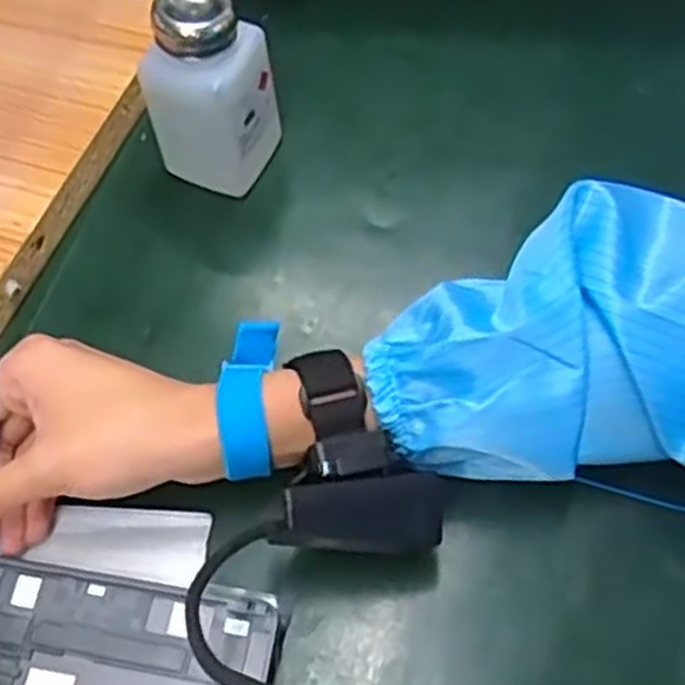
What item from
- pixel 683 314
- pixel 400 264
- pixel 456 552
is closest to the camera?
pixel 683 314

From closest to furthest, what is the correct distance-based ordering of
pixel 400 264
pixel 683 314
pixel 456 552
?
1. pixel 683 314
2. pixel 456 552
3. pixel 400 264

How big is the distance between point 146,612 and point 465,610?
138 mm

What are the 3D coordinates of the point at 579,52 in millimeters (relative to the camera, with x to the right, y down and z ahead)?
(137, -168, 535)

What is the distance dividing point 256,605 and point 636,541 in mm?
170

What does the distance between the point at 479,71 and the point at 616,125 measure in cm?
8.3

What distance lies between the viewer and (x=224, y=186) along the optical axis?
497 millimetres

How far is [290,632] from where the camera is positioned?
0.378 m

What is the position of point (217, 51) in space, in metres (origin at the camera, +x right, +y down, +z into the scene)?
(-0.061, -0.140, 0.432)

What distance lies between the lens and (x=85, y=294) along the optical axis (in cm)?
46.6

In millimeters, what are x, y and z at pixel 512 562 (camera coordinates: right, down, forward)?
(75, 98, 393)

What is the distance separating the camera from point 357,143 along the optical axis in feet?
1.680

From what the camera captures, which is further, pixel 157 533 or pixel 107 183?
pixel 107 183

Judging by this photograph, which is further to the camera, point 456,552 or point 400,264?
point 400,264

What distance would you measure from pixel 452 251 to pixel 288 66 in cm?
16.3

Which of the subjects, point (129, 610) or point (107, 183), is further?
point (107, 183)

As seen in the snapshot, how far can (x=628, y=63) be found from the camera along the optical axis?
53.1 centimetres

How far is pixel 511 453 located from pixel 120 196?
0.890 feet

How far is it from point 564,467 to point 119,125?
1.047ft

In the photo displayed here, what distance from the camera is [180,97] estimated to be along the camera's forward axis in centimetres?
45.0

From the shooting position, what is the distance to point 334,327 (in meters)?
0.467

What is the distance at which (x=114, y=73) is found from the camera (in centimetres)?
51.6

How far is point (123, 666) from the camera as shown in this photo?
0.363 m
